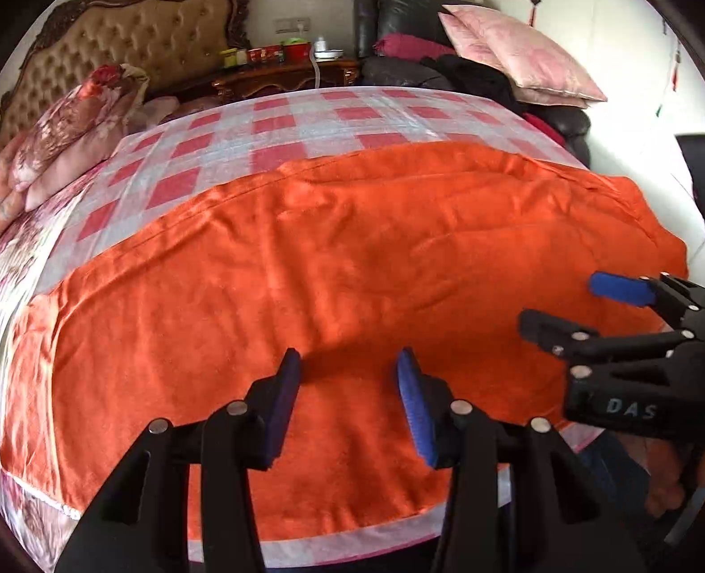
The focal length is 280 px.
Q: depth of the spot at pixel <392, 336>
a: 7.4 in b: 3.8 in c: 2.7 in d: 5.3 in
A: d
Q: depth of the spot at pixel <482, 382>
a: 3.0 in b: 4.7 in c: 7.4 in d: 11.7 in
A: b
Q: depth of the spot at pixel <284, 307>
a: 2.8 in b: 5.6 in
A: b
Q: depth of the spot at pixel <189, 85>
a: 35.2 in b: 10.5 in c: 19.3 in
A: a
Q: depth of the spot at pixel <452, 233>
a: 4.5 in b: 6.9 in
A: b
